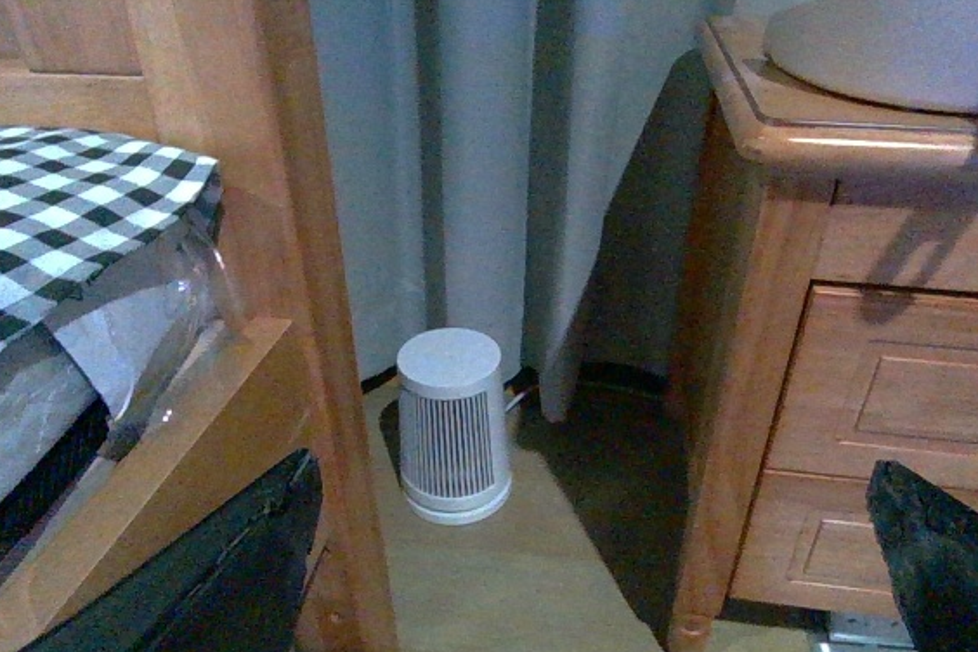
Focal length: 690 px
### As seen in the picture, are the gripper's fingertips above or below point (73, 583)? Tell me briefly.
The gripper's fingertips appear above point (73, 583) in the picture.

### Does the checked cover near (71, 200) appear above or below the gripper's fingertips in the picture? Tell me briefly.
The checked cover near (71, 200) appears above the gripper's fingertips in the picture.

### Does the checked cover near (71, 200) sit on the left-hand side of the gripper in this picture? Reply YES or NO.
YES

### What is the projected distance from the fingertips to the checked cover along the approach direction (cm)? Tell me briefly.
That'd be 16.9 centimetres.

